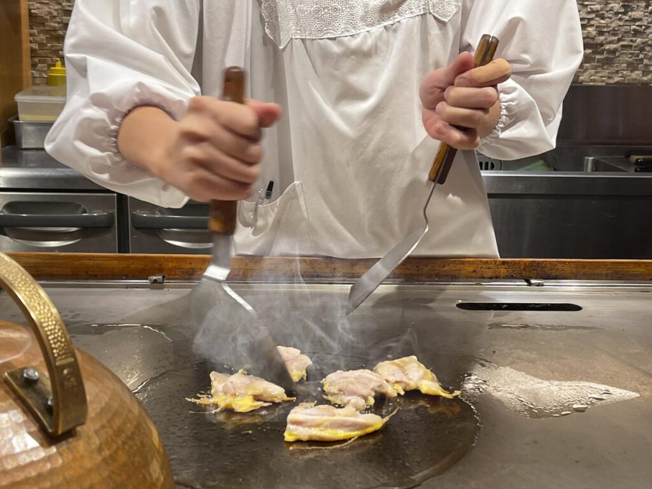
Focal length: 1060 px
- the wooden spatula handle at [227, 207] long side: 13.4 cm
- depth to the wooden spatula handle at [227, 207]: 84.4 cm
